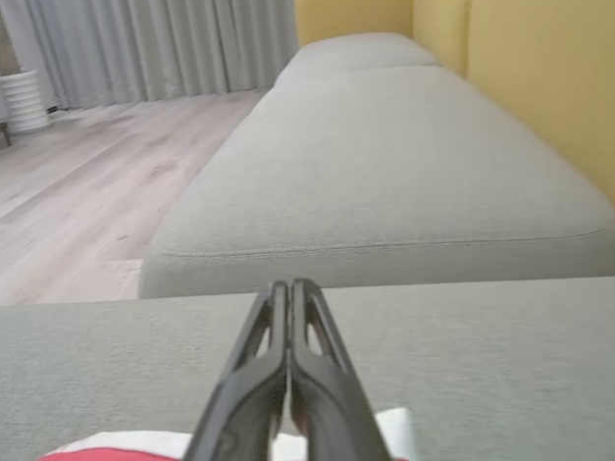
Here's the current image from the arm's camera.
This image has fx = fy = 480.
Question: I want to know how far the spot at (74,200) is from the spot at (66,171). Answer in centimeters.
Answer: ~45 centimeters

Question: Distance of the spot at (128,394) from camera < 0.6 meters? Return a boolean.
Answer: true

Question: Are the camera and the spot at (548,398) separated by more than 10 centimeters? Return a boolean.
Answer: true

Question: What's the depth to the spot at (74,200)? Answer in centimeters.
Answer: Around 174 centimeters.

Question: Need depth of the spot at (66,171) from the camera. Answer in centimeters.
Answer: 210 centimeters or so.

